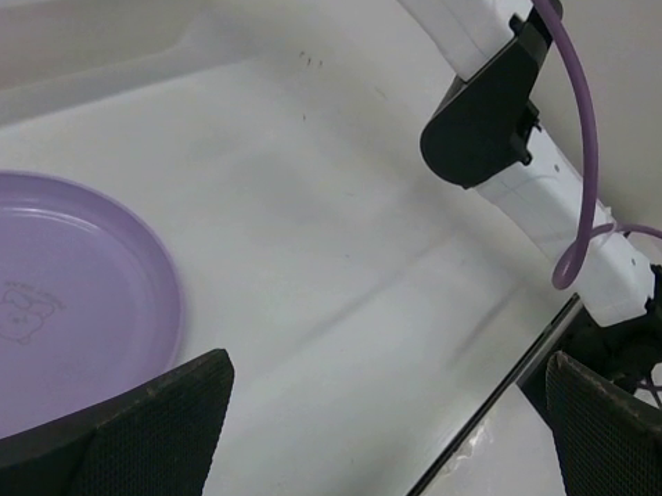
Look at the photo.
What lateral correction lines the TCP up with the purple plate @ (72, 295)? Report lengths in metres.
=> 0.234 m left.
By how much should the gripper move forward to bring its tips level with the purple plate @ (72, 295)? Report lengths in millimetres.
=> 161 mm.
